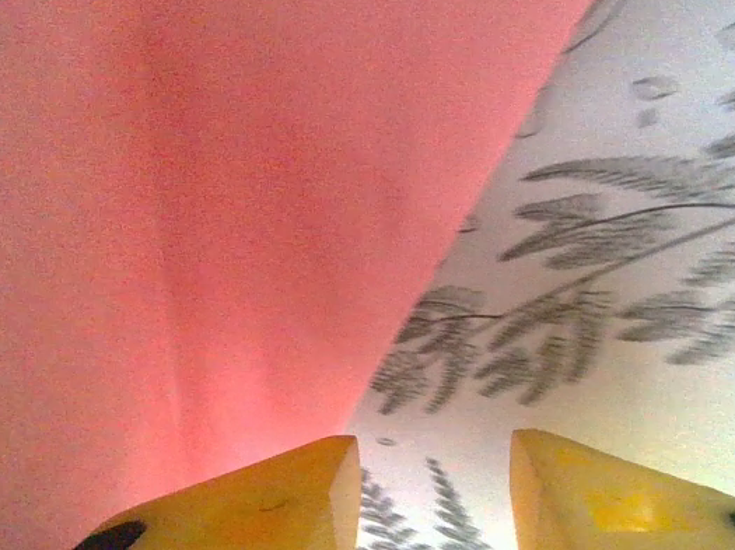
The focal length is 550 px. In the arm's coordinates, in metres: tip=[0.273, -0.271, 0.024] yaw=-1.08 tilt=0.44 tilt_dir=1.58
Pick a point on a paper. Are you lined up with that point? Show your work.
Paper: pixel (226, 161)
Going straight down, the gripper lands at: (455, 430)
Offset right in the picture ≈ -0.045 m
Offset up in the picture ≈ 0.050 m
Picture right, in the arm's axes = (cos(yaw), sin(yaw)) = (cos(-1.08), sin(-1.08)) = (0.471, -0.882)
Picture up, in the arm's axes = (-sin(yaw), cos(yaw)) = (0.882, 0.471)
Move = offset right × picture right + offset up × picture up = -0.045 × (0.471, -0.882) + 0.050 × (0.882, 0.471) = (0.023, 0.063) m
Target = tip + move = (0.273, -0.271) + (0.023, 0.063) = (0.296, -0.208) m
Length of the move = √(0.023² + 0.063²) = 0.067 m
Lined up (within 0.02 m)? 0.067 ≥ 0.02, so no
